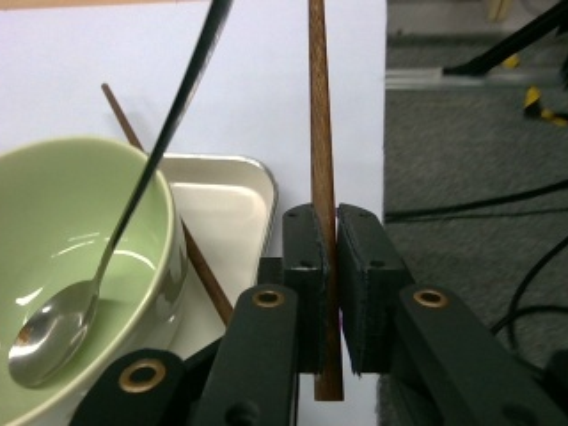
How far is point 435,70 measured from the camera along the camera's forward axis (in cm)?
121.0

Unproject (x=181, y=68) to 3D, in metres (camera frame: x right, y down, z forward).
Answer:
(-0.082, -0.116, 0.310)

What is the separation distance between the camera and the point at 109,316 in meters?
0.181

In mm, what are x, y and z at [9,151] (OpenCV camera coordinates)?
(-120, -27, 171)

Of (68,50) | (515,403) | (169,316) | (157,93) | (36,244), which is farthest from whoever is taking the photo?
(68,50)

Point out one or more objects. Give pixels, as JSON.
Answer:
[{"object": "wooden chopstick", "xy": [320, 134]}]

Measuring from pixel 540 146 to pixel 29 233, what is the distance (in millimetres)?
1149

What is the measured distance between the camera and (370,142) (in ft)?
0.779

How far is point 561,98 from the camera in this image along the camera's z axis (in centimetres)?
107.2

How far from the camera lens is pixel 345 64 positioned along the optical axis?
284mm

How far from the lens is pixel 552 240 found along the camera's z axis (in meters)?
0.848

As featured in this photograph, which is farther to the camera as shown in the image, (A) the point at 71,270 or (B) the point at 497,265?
(B) the point at 497,265

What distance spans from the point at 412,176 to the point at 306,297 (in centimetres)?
98.1

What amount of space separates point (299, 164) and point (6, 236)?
0.506ft

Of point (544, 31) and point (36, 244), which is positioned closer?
point (36, 244)

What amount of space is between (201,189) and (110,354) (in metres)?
0.150

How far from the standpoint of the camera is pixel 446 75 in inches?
46.93

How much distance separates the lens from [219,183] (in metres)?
0.230
